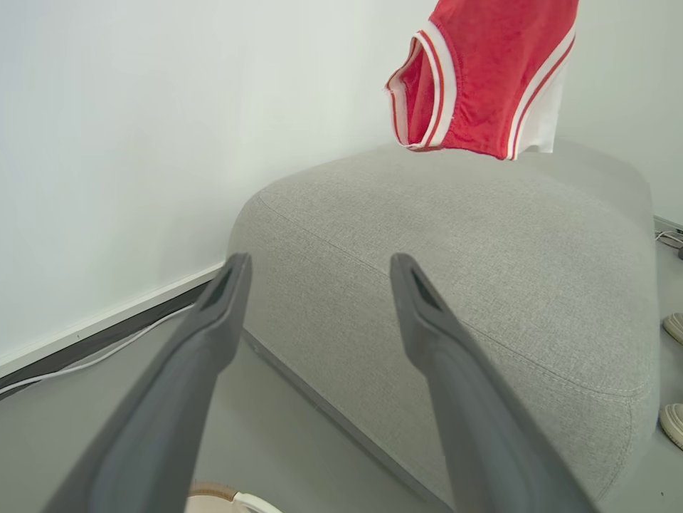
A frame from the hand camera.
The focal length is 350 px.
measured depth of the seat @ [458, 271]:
37 centimetres
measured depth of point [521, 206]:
48 centimetres
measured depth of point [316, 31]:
58 centimetres
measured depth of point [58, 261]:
42 centimetres
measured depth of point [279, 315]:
45 centimetres
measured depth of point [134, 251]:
51 centimetres
